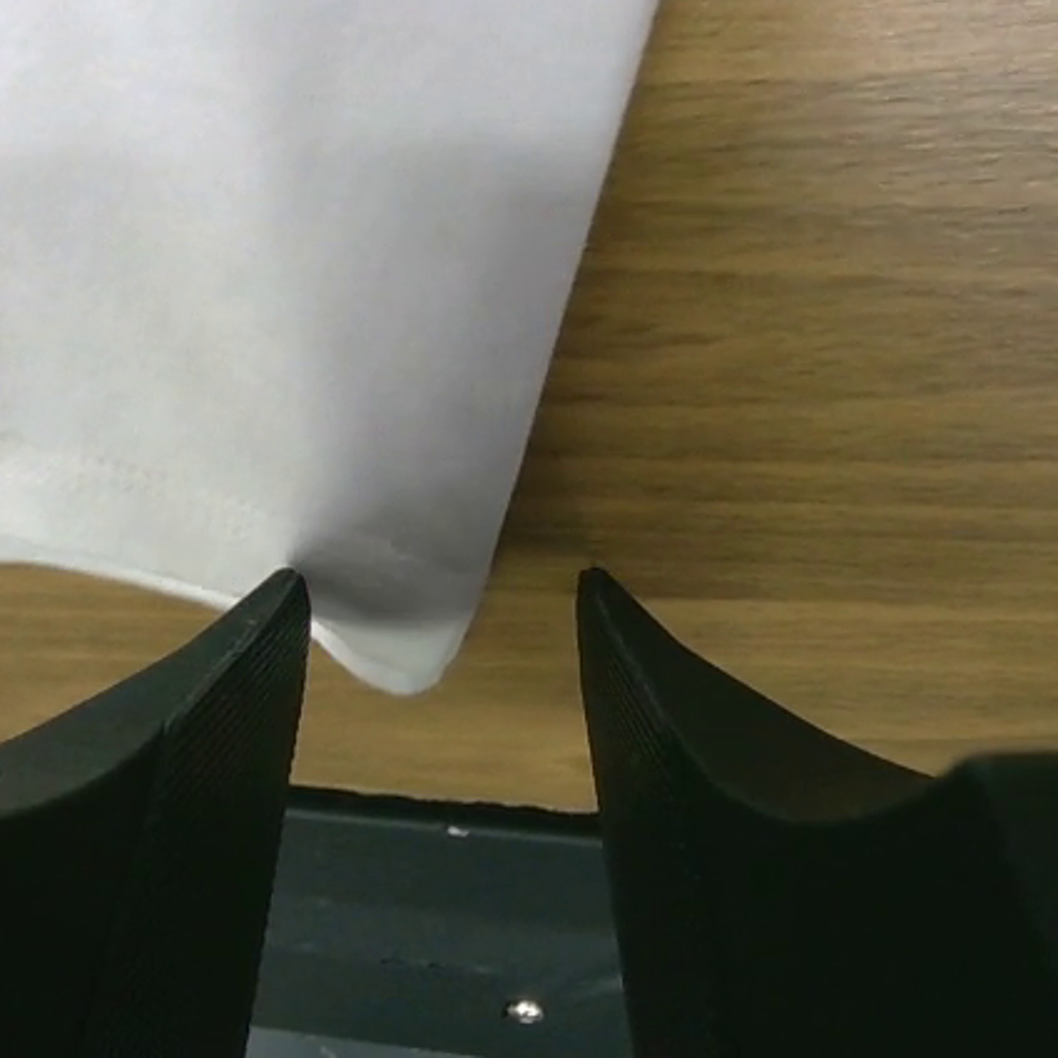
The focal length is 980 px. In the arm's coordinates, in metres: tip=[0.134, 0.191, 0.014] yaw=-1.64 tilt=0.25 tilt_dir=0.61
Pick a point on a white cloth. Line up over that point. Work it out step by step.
White cloth: at (135, 205)
Spot straight below the gripper: (442, 575)
Gap right in the picture ≈ -0.035 m
Gap up in the picture ≈ 0.061 m
Picture right, in the arm's axes = (cos(yaw), sin(yaw)) = (cos(-1.64), sin(-1.64)) = (-0.069, -0.998)
Picture up, in the arm's axes = (-sin(yaw), cos(yaw)) = (0.998, -0.069)
Move = gap right * picture right + gap up * picture up = -0.035 * (-0.069, -0.998) + 0.061 * (0.998, -0.069) = (0.063, 0.031) m
New position = tip + move = (0.134, 0.191) + (0.063, 0.031) = (0.197, 0.222) m
Distance to move = sqrt(0.063^2 + 0.031^2) = 0.070 m
Lined up before the move (within 0.02 m)? 0.070 >= 0.02, so no
